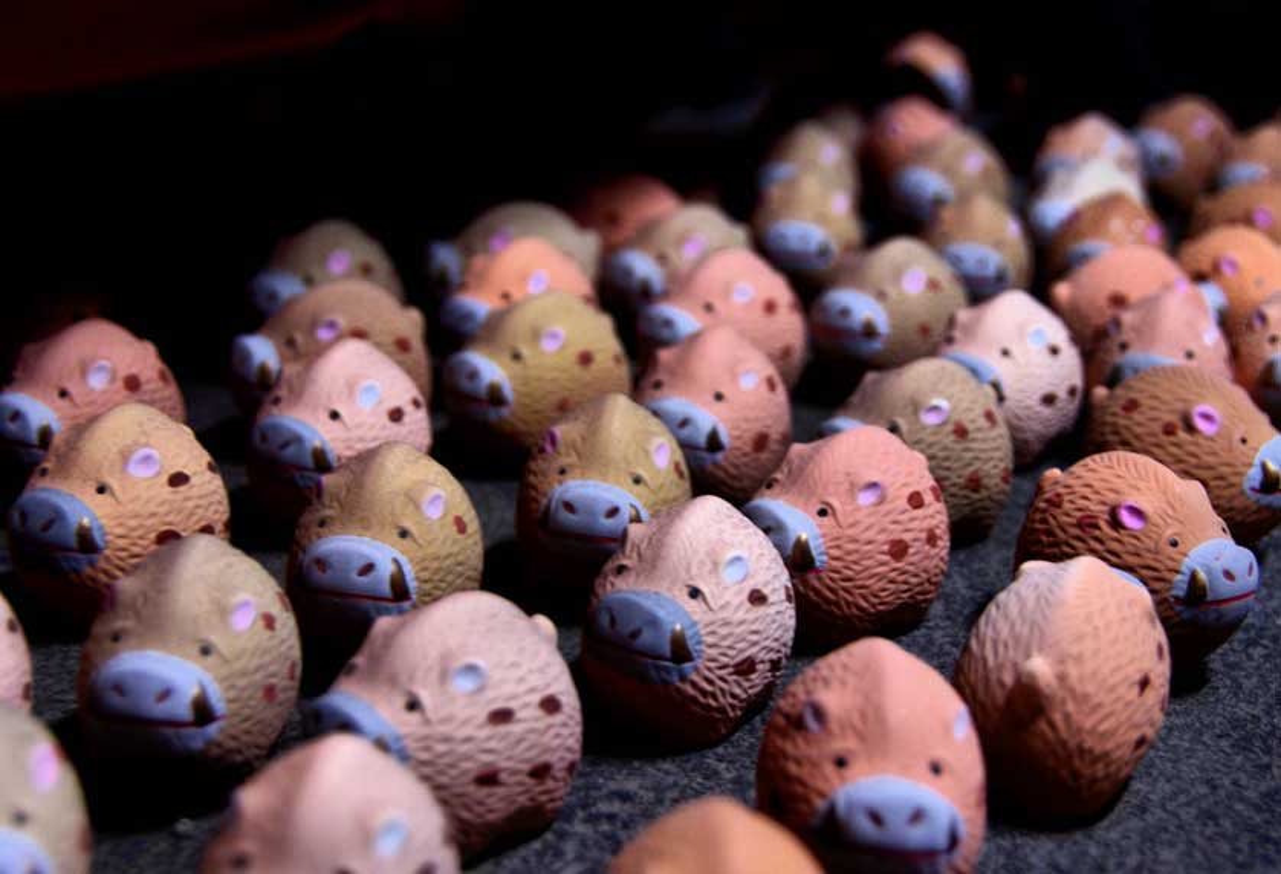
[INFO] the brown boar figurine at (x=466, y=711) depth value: 38.1 cm
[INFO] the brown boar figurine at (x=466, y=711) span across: 4.3 cm
